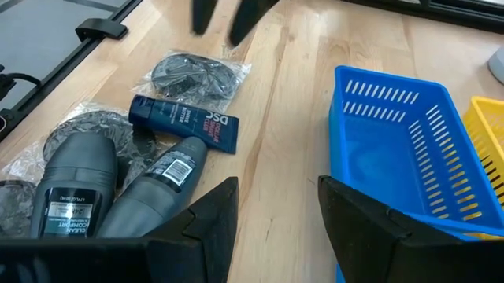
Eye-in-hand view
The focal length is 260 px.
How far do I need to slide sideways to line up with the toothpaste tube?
left by 8.8 cm
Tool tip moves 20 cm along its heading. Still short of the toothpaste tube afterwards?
no
